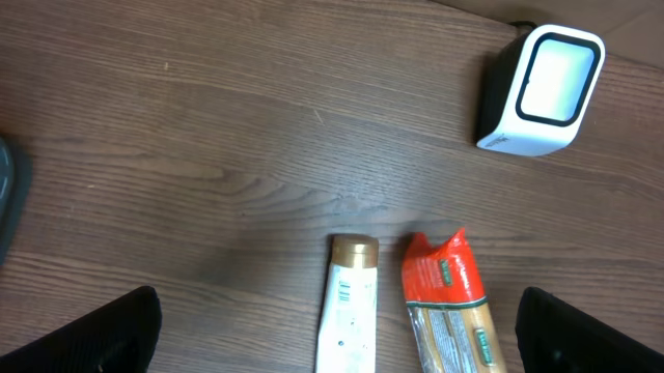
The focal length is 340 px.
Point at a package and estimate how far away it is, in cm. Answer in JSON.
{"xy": [443, 289], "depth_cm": 32.3}
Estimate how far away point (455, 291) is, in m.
0.314
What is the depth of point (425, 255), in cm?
33.9
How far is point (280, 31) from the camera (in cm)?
38.3
